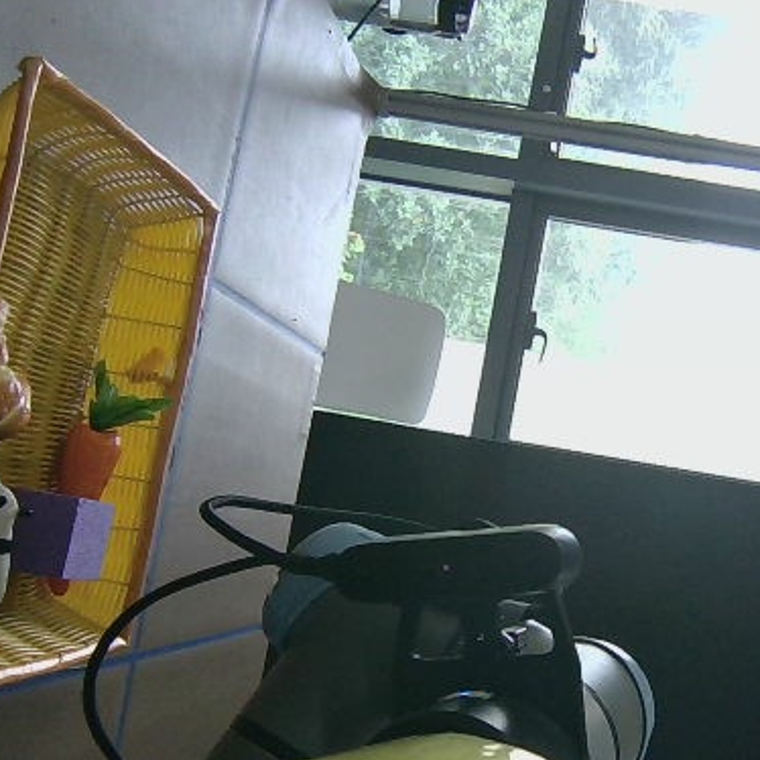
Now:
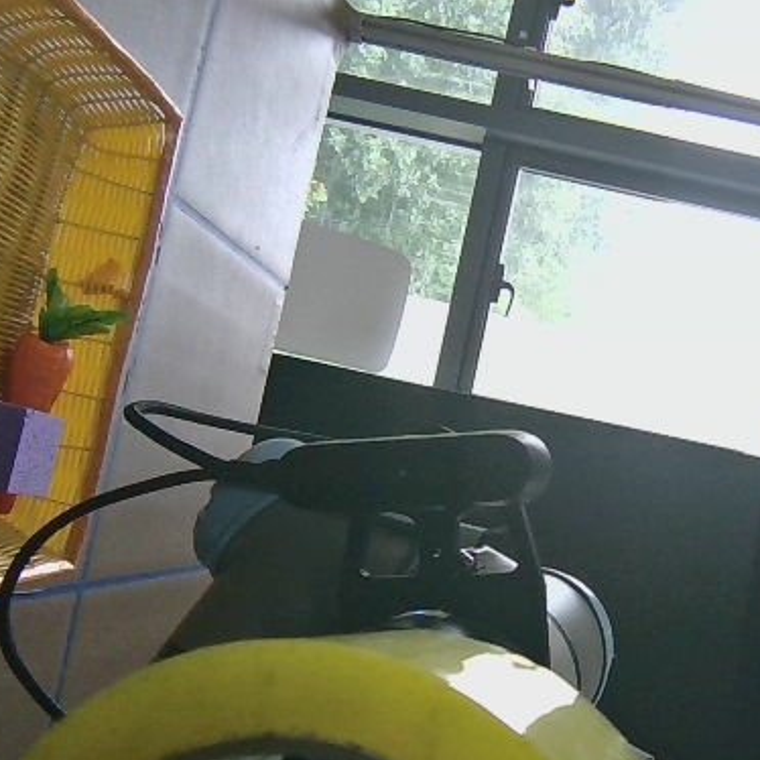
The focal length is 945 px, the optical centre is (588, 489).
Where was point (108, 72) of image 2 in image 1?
[148, 175]
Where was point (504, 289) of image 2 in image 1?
[537, 336]
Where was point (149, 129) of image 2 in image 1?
[187, 223]
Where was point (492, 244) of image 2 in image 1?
[524, 292]
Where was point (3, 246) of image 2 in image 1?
[53, 345]
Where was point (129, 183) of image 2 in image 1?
[170, 276]
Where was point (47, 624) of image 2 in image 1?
[103, 697]
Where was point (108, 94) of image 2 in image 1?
[149, 195]
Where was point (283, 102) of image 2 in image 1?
[315, 179]
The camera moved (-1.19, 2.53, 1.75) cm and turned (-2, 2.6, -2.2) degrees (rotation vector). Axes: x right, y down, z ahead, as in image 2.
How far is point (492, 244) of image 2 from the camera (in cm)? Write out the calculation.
In image 1: (524, 292)
Lens distortion: small
Corrected for the turn = (524, 292) rotated by (2, -2.6, 2.2) degrees = (488, 253)
Disparity in y = 253 - 244 = 9 px, too small to triangulate
Depth ≈ 289.8 cm
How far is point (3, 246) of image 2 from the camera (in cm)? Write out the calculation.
In image 1: (53, 345)
Lens distortion: small
Corrected for the turn = (53, 345) rotated by (2, -2.6, 2.2) degrees = (-2, 285)
Disparity in y = 285 - 246 = 39 px
Pixels from centre = 285 - 489 = -204 px
Depth = (focal length × move down - pixels from centre × move ahead) / disparity = (945 × 2.53 - (-204) × 1.75) / 39 = (2390.85 - (-357)) / 39 = 2747.85 / 39 = 70.5 cm
